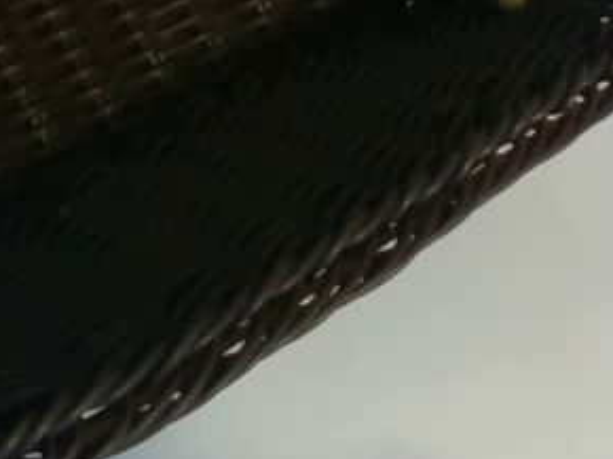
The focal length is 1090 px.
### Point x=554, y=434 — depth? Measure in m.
0.432 m

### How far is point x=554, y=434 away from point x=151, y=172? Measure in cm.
21.2 cm

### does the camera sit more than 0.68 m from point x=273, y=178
No

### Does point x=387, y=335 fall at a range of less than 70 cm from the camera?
Yes

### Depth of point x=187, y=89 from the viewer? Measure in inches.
13.0 in

